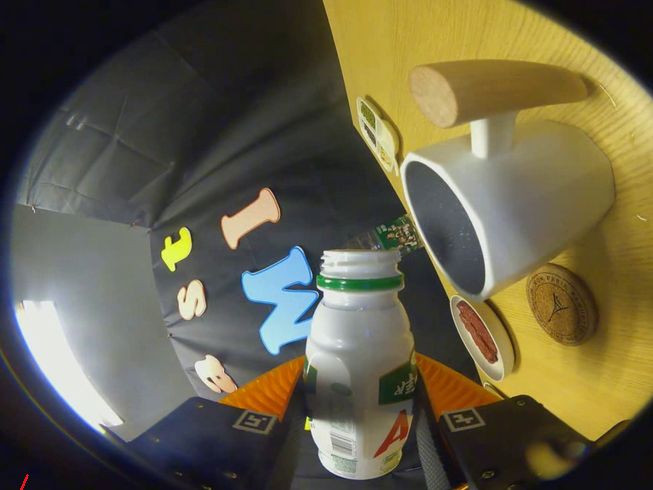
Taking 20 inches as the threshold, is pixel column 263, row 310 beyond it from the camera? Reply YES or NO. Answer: YES
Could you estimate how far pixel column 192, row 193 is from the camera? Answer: about 37.8 inches
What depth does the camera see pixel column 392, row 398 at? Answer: about 3.3 inches
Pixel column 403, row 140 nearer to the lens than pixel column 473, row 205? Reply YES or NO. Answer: NO
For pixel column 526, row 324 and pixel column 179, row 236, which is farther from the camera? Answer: pixel column 179, row 236
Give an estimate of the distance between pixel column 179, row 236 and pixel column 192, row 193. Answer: about 9.1 inches
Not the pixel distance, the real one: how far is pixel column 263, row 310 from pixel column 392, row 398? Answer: about 30.3 inches
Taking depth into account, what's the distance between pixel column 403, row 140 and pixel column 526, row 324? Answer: about 15.2 inches
